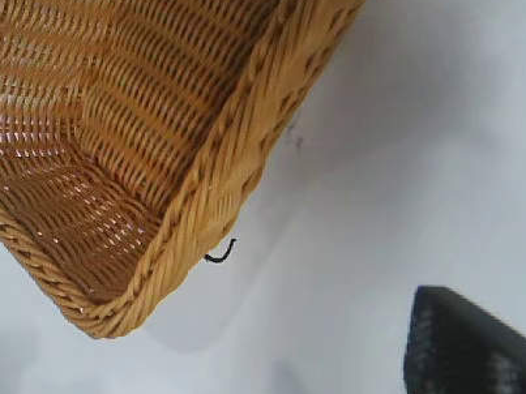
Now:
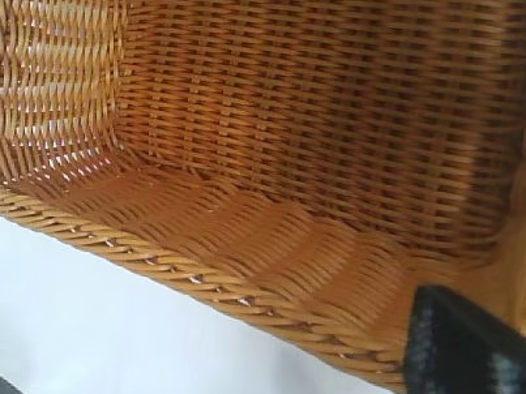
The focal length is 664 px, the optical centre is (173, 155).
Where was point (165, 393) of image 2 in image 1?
out of view
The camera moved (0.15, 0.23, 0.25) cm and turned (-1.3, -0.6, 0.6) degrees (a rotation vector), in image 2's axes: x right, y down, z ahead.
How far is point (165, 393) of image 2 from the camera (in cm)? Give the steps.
Match in image 1: out of view, so can't triangulate
Depth ≈ 38.6 cm
